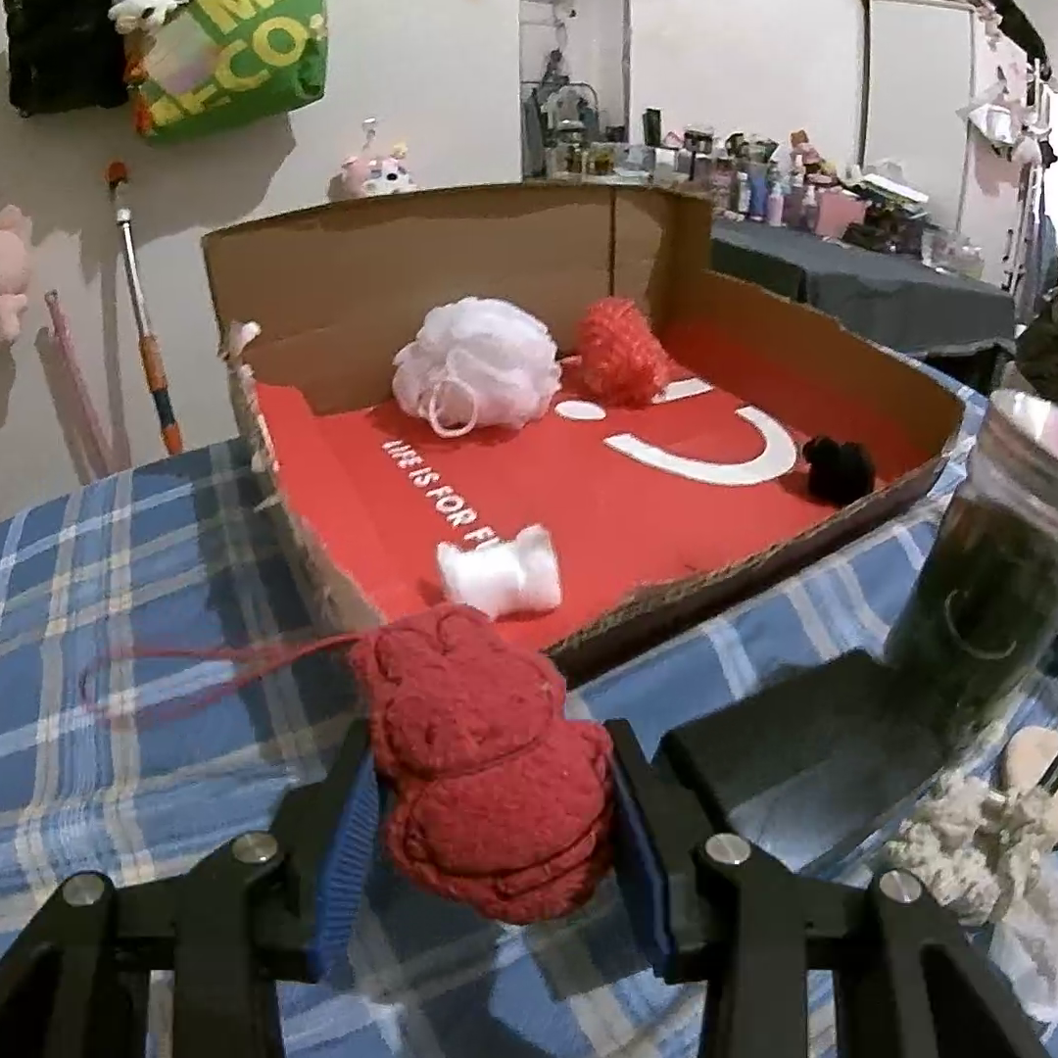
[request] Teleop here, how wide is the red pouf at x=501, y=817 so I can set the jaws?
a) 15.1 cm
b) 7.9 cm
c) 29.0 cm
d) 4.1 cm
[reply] d)
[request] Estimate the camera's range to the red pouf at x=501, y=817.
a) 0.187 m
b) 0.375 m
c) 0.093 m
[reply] c)
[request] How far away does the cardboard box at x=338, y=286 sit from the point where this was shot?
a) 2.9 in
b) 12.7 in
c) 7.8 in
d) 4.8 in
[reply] b)
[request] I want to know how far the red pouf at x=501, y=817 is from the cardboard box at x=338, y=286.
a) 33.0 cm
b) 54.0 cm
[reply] a)
